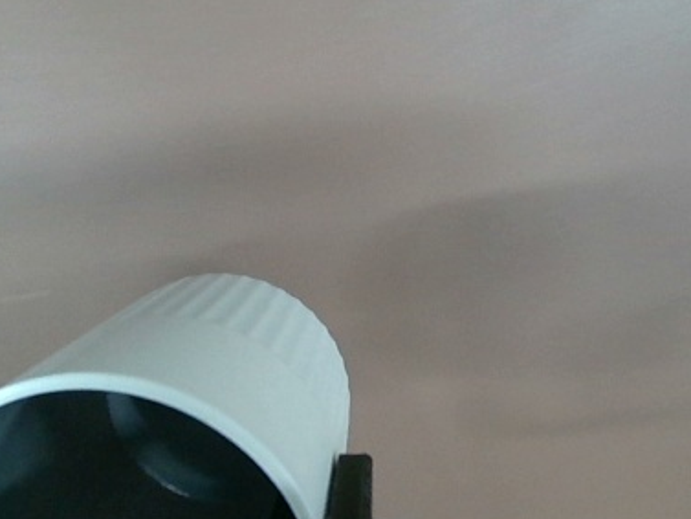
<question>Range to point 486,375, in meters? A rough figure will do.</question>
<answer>Approximately 0.30 meters.</answer>
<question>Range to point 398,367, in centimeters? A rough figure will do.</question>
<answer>Approximately 31 centimeters.</answer>
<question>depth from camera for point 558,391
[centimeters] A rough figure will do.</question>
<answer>Approximately 30 centimeters.</answer>
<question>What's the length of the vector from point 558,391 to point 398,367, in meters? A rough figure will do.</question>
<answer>Approximately 0.07 meters.</answer>
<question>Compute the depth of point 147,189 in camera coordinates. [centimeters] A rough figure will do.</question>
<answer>Approximately 30 centimeters.</answer>
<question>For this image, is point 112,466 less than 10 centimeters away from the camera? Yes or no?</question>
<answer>No.</answer>
